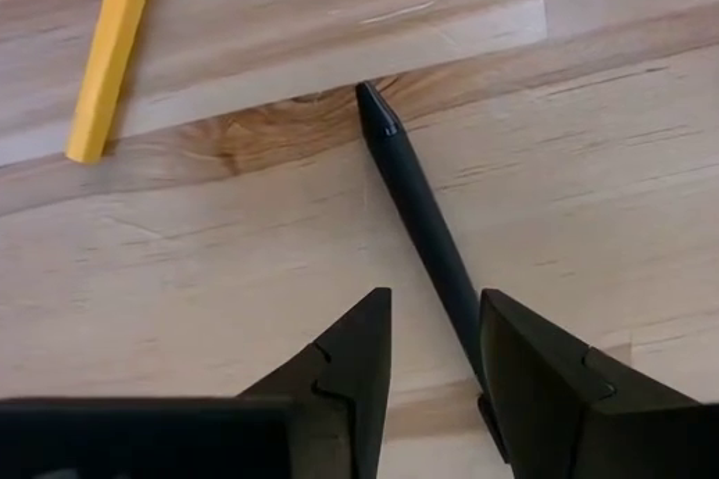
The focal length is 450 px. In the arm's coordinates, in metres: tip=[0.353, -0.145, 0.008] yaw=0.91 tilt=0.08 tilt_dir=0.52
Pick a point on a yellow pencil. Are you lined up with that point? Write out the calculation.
Yellow pencil: at (82, 153)
Spot straight below the gripper: (434, 280)
Offset right in the image: about -0.084 m
Offset up in the image: about 0.038 m
Image right, in the arm's axes = (cos(yaw), sin(yaw)) = (cos(0.91), sin(0.91)) = (0.614, 0.790)
Image up, in the arm's axes = (-sin(yaw), cos(yaw)) = (-0.790, 0.614)
Move = offset right * image right + offset up * image up = -0.084 * (0.614, 0.790) + 0.038 * (-0.790, 0.614) = (-0.082, -0.043) m
Target = tip + move = (0.353, -0.145) + (-0.082, -0.043) = (0.271, -0.188) m
Length of the move = sqrt((-0.082)^2 + (-0.043)^2) = 0.093 m
Lined up (within 0.02 m)? 0.093 >= 0.02, so no
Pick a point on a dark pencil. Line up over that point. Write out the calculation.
Dark pencil: at (387, 140)
Spot straight below the gripper: (434, 280)
Offset right in the image: about -0.012 m
Offset up in the image: about 0.039 m
Image right, in the arm's axes = (cos(yaw), sin(yaw)) = (cos(0.91), sin(0.91)) = (0.614, 0.790)
Image up, in the arm's axes = (-sin(yaw), cos(yaw)) = (-0.790, 0.614)
Move = offset right * image right + offset up * image up = -0.012 * (0.614, 0.790) + 0.039 * (-0.790, 0.614) = (-0.038, 0.014) m
Target = tip + move = (0.353, -0.145) + (-0.038, 0.014) = (0.315, -0.131) m
Length of the move = sqrt((-0.038)^2 + 0.014^2) = 0.040 m
Lined up before moving (within 0.02 m)? 0.040 >= 0.02, so no
